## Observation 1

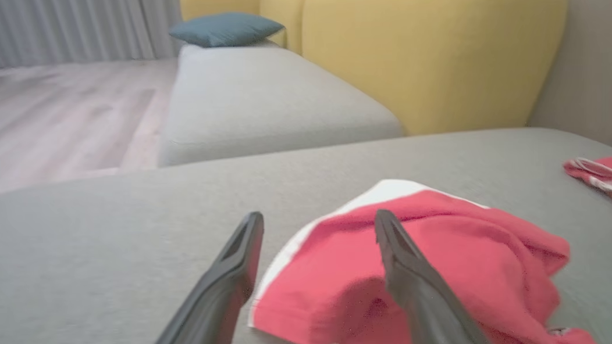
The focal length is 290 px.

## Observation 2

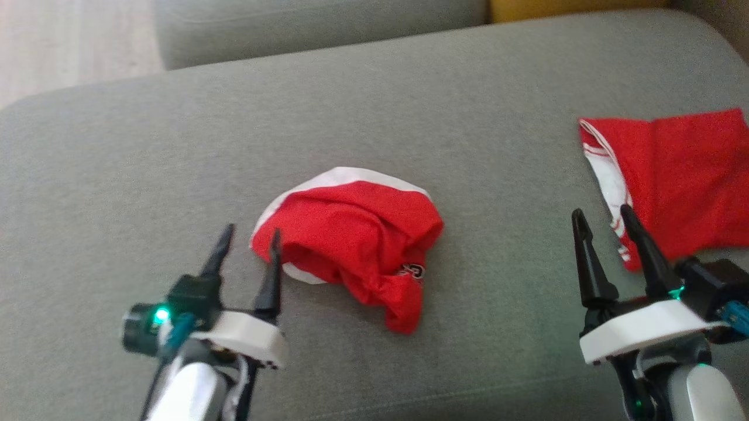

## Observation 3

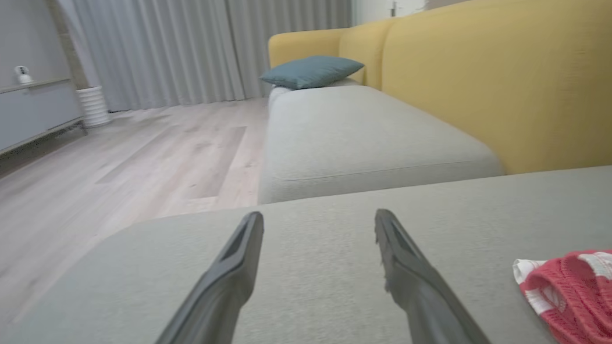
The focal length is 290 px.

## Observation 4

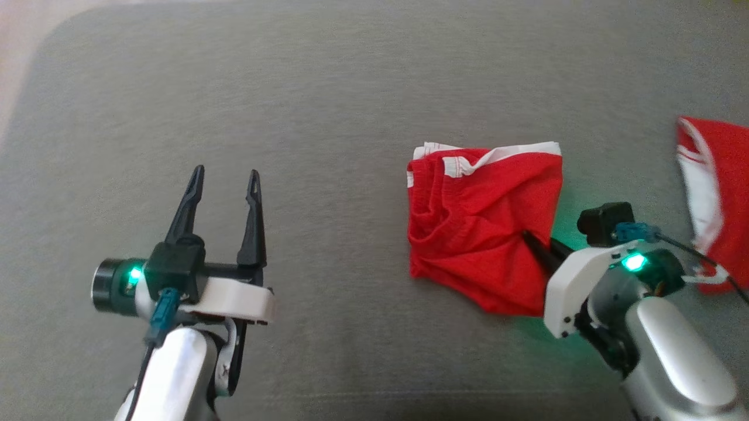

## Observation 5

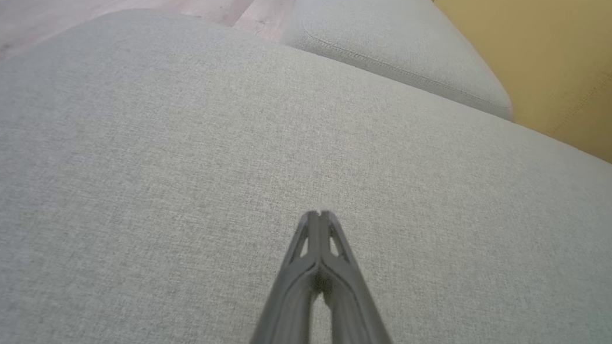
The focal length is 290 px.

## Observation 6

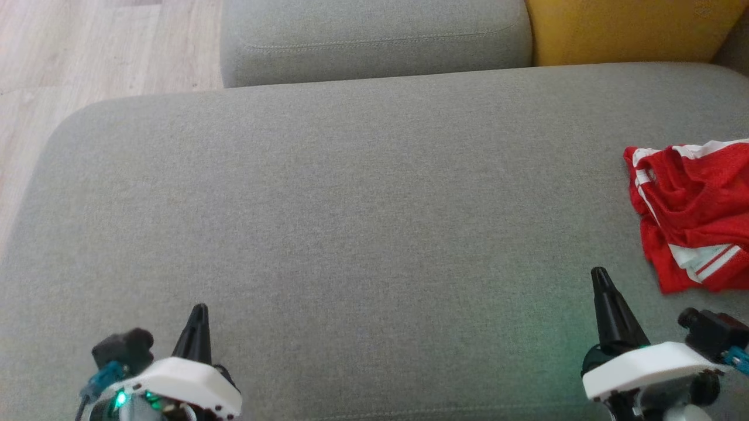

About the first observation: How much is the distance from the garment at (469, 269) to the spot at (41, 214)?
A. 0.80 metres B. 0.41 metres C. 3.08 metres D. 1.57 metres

B

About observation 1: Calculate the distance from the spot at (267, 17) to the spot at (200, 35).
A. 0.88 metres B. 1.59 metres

A

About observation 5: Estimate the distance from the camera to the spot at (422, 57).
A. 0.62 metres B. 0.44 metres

A

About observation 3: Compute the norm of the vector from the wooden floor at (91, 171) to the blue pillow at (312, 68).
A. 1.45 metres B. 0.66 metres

A

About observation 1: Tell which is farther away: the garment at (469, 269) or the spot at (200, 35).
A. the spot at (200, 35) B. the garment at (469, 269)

A

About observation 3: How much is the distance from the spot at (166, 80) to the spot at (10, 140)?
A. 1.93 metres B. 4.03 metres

A

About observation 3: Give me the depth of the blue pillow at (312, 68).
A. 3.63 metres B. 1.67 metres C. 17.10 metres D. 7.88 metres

B

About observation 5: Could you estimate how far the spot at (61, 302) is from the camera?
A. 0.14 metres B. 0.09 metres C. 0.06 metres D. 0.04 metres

A

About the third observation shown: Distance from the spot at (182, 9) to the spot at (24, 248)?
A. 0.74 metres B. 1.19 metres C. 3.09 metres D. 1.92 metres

C

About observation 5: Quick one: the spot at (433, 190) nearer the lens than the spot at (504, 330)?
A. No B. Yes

A

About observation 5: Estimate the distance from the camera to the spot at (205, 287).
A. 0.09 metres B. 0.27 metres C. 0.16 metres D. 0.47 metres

C

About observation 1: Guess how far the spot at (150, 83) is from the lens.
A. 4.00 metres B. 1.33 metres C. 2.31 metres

C

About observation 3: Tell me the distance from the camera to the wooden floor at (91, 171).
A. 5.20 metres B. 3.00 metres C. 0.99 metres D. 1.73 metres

D

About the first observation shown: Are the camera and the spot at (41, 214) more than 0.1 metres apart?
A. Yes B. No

A

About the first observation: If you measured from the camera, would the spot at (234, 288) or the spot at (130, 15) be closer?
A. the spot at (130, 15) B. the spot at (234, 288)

B

